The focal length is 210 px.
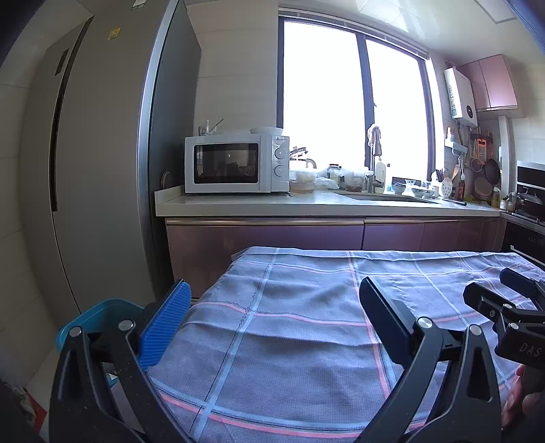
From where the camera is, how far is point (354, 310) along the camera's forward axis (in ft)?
0.89

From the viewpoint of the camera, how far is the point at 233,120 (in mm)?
1117

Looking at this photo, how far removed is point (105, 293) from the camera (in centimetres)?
59.0

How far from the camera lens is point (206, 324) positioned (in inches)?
9.00

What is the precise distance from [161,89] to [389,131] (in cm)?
154.7

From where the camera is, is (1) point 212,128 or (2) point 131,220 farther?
(1) point 212,128

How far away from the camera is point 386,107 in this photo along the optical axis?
4.303ft

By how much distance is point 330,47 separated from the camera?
115.8cm

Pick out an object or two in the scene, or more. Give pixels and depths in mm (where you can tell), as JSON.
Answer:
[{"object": "counter", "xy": [307, 204], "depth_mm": 696}, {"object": "white microwave", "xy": [235, 164], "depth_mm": 832}, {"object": "floor", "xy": [47, 372]}, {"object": "oven", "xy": [528, 222]}, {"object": "tall grey fridge", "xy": [102, 170], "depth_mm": 497}, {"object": "blue bin", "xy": [99, 317]}]

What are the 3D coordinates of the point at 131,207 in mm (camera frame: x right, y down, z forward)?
(-443, -40, 538)

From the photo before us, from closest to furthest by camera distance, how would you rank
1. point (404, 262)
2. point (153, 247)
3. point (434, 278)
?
point (434, 278) → point (404, 262) → point (153, 247)

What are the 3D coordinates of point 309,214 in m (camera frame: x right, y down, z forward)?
(0.118, -0.019, 0.702)

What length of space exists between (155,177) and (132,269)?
0.34 m

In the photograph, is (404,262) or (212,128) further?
(212,128)

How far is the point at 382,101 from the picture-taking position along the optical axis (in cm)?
129.8

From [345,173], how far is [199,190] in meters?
0.86

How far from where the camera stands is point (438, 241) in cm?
79.5

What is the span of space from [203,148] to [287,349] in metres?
0.81
